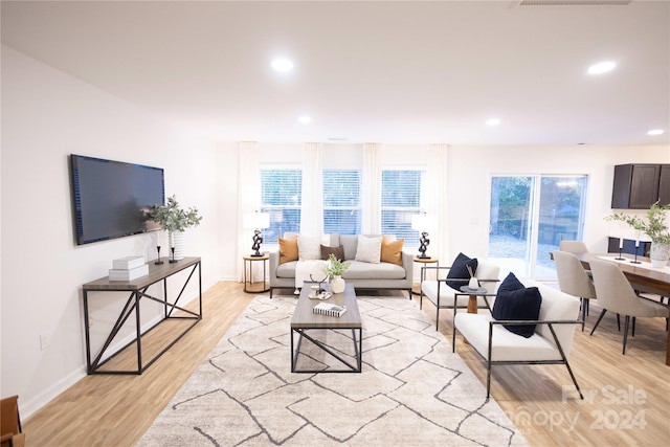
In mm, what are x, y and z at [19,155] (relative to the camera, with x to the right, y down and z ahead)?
(-2170, -468, 2174)

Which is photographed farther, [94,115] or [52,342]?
[94,115]

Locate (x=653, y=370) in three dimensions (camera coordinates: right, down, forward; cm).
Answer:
(295, 136, 292)

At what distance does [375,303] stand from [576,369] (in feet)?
7.85

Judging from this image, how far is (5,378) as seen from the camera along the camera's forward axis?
6.82 feet

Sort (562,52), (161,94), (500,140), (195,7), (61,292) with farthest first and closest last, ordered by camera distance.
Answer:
1. (500,140)
2. (161,94)
3. (61,292)
4. (562,52)
5. (195,7)

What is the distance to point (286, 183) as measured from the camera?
5852 mm

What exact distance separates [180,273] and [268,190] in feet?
7.07

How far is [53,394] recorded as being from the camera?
7.98ft

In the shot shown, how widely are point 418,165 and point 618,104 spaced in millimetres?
2936

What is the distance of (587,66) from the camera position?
7.56 ft

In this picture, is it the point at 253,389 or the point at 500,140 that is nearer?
the point at 253,389

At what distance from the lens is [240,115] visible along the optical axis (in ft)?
12.4

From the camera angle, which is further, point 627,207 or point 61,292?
point 627,207

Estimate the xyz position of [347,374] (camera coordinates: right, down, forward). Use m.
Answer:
(0.10, 1.31, 2.75)

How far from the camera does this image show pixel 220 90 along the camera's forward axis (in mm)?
2896

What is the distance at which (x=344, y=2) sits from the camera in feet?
5.17

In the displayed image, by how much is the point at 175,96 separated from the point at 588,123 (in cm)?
478

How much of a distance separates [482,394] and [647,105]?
330cm

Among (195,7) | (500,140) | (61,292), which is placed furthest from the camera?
(500,140)

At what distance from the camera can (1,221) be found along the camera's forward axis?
6.75ft

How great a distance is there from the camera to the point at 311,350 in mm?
3170

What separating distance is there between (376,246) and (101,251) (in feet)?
11.7
